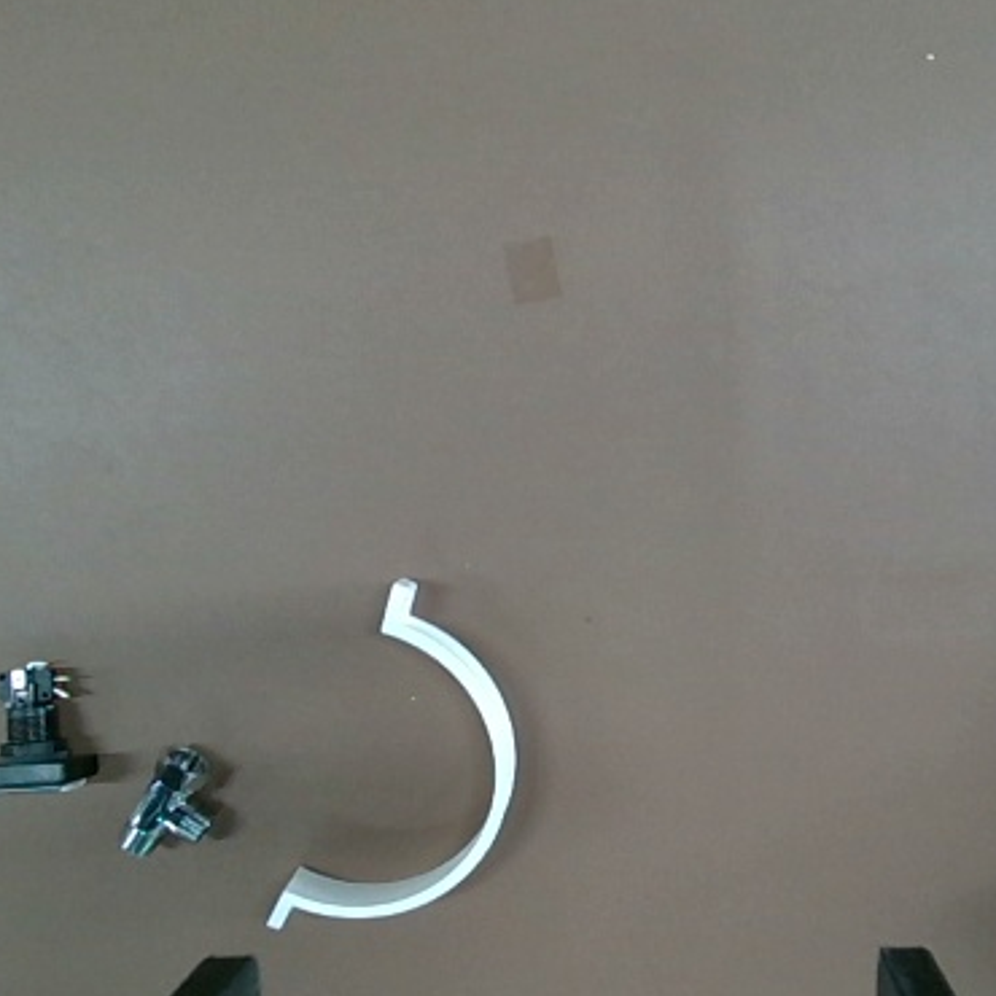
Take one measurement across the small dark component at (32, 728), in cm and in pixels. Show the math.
Actual size ≈ 6.6 cm
Endpoints: (32, 663), (32, 792)
Size in pixels = 792 − 663 = 129 px
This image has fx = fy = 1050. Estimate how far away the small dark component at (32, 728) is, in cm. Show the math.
Depth = focal length × actual size / size in pixels = 1050 × 6.6 / 129 = 53.7 cm
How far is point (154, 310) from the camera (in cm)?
51.3
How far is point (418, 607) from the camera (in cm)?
53.3
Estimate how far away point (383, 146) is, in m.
0.501
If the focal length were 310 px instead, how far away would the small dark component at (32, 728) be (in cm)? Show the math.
Depth = focal length × actual size / size in pixels = 310 × 6.6 / 129 = 15.9 cm
